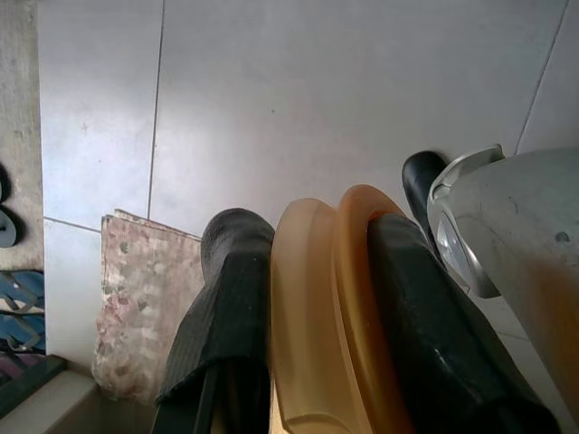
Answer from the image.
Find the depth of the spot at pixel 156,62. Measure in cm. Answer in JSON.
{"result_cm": 61.6}

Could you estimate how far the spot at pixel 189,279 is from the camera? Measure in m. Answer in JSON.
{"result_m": 0.705}

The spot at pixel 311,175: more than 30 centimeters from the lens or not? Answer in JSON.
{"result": true}

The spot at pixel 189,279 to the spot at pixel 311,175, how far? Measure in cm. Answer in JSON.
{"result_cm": 31.4}

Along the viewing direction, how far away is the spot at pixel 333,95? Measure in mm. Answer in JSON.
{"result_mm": 573}

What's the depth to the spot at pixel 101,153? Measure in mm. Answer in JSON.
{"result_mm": 682}

